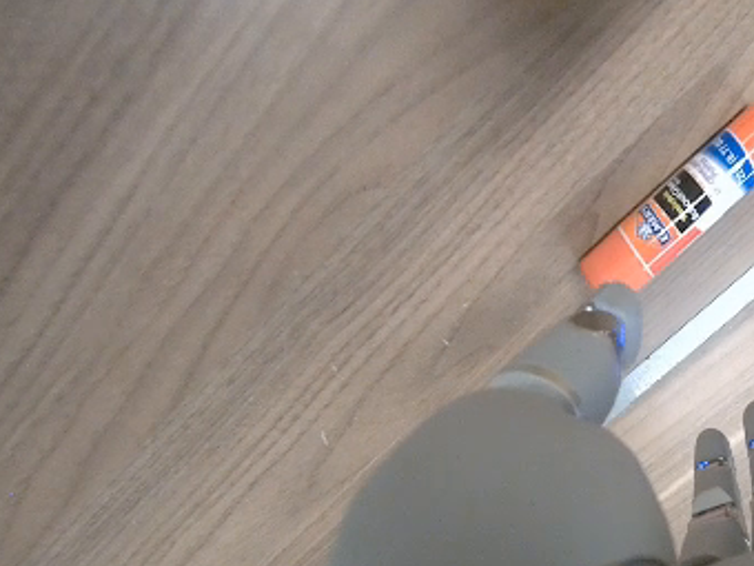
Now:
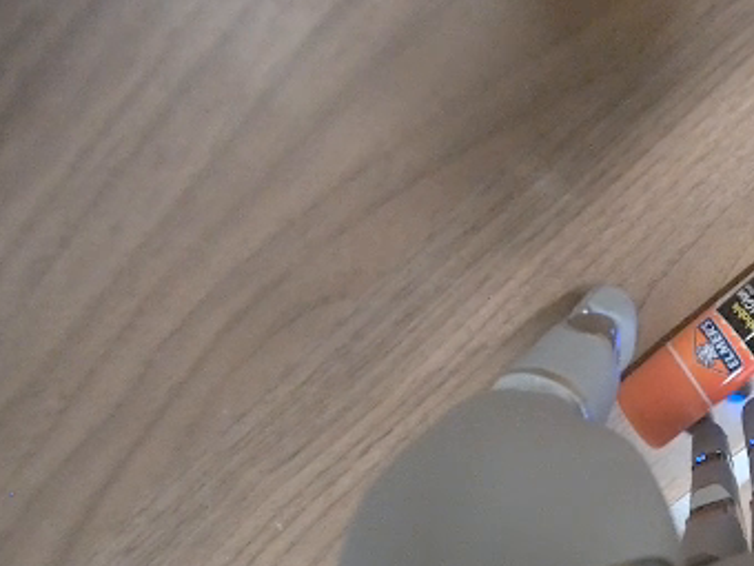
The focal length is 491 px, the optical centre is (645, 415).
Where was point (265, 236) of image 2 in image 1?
[323, 137]
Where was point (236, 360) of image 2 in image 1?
[304, 233]
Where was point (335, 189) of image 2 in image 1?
[371, 102]
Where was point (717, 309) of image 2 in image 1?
[653, 197]
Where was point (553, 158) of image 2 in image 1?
[524, 78]
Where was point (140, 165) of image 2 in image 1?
[242, 84]
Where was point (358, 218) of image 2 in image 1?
[387, 124]
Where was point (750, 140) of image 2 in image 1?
[672, 63]
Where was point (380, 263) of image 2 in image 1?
[403, 158]
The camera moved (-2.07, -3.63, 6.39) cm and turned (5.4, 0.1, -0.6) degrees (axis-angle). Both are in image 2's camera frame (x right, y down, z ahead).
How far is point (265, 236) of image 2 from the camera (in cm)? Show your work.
In image 1: (323, 137)
Lens distortion: small, but non-square pixels can throw off triangulation
Estimated depth ~ 12.9 cm
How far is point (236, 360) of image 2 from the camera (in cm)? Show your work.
In image 1: (304, 233)
Lens distortion: small, but non-square pixels can throw off triangulation
Estimated depth ~ 14.3 cm
